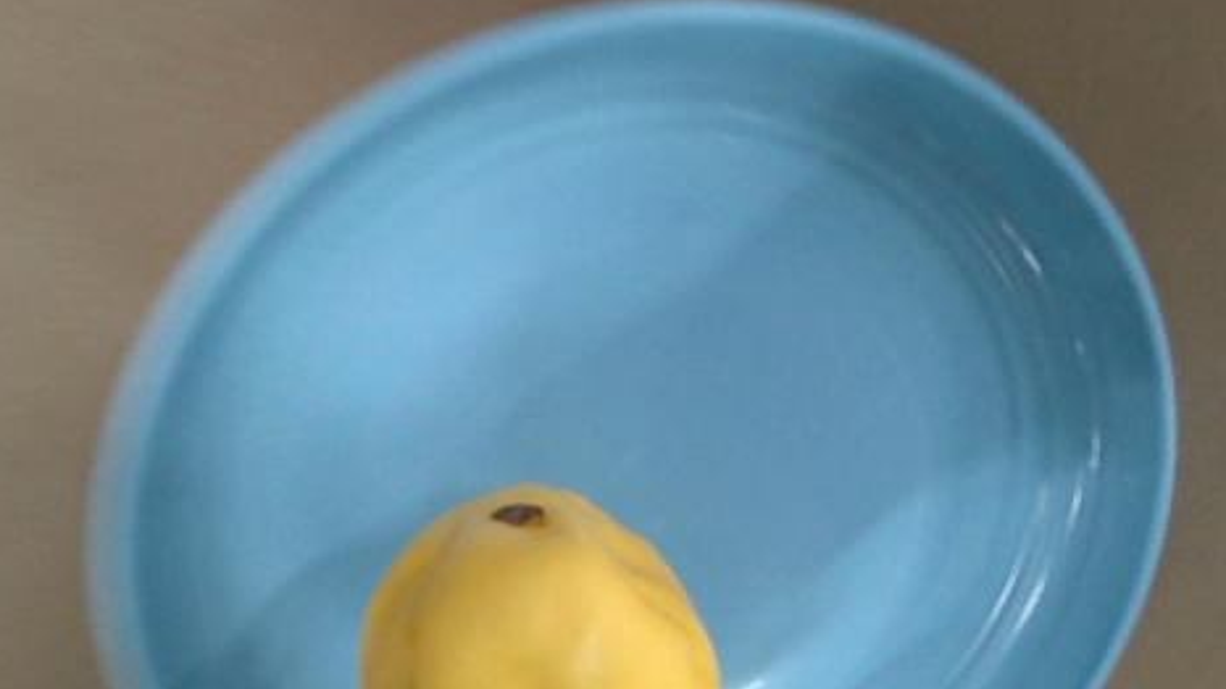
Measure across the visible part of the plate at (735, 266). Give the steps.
Real span ≈ 20.3 cm
Edges: (121, 376), (1171, 471)
Span in the image = √((1171 - 121)² + (471 - 376)²) = 1054 px
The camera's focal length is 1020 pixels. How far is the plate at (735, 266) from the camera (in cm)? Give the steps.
Distance = focal length × real span / span in the image = 1020 × 20.3 / 1054 = 19.6 cm
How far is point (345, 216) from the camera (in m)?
0.175
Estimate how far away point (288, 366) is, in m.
0.183
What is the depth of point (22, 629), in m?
0.200
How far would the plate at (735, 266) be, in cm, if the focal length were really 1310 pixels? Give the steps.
Distance = focal length × real span / span in the image = 1310 × 20.3 / 1054 = 25.2 cm
